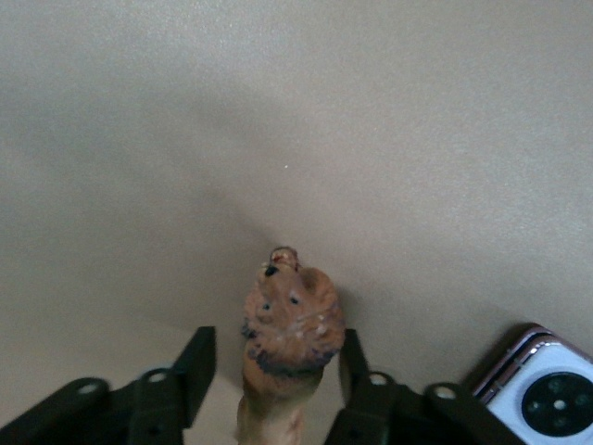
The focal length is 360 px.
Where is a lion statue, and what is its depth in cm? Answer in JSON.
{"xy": [289, 324], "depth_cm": 9.8}
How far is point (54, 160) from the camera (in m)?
0.168
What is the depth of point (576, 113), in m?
0.143
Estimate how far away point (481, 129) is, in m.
0.148
